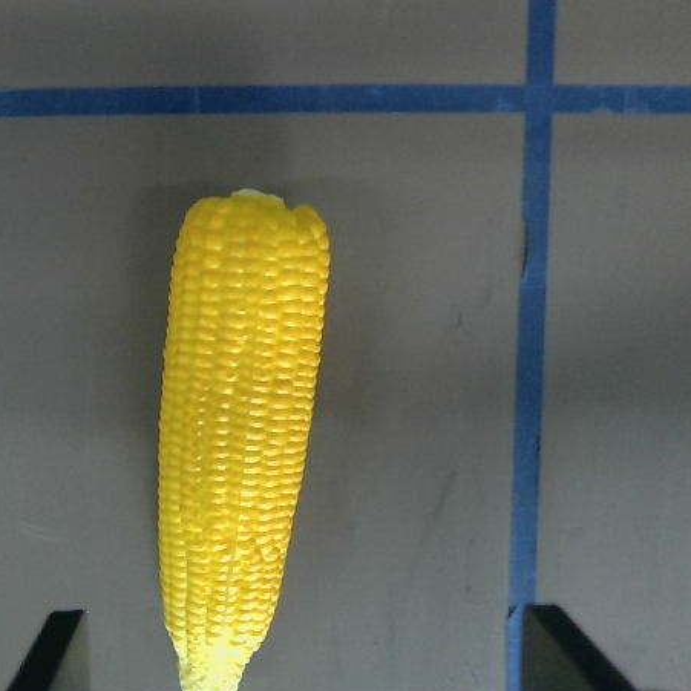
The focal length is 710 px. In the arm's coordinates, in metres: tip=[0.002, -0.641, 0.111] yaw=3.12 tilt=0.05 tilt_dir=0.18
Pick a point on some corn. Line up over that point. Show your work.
Corn: pixel (250, 256)
Spot straight below the gripper: (291, 519)
Gap right in the picture ≈ -0.012 m
Gap up in the picture ≈ 0.086 m
Picture right, in the arm's axes = (cos(yaw), sin(yaw)) = (cos(3.12), sin(3.12)) = (-1.000, 0.022)
Picture up, in the arm's axes = (-sin(yaw), cos(yaw)) = (-0.022, -1.000)
Move = gap right × picture right + gap up × picture up = -0.012 × (-1.000, 0.022) + 0.086 × (-0.022, -1.000) = (0.010, -0.086) m
Goal = tip + move = (0.002, -0.641) + (0.010, -0.086) = (0.012, -0.727) m
Length of the move = √(0.010² + (-0.086)²) = 0.087 m
Already lined up (within 0.02 m)? 0.087 ≥ 0.02, so no
